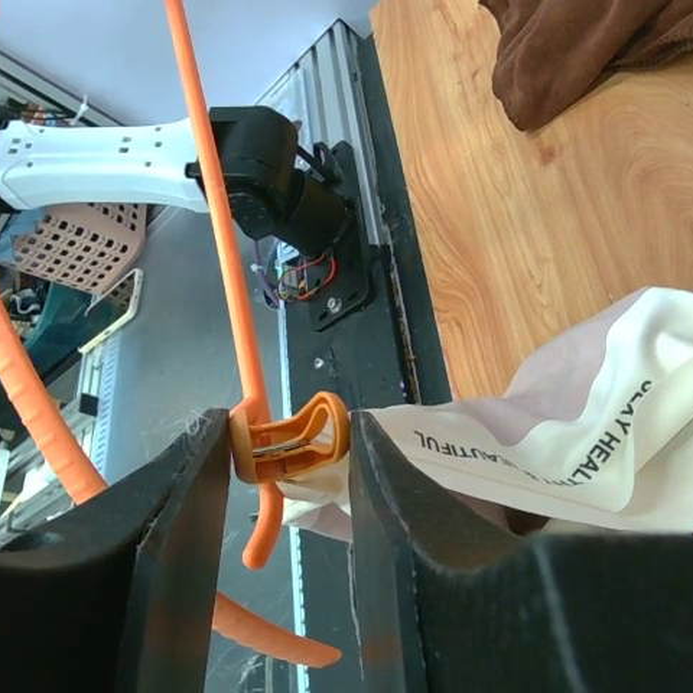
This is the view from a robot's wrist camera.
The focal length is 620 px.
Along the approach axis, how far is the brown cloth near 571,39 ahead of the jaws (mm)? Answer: 334mm
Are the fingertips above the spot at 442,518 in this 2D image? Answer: yes
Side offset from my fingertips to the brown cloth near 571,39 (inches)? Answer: right by 6.8in
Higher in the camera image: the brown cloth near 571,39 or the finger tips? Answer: the brown cloth near 571,39
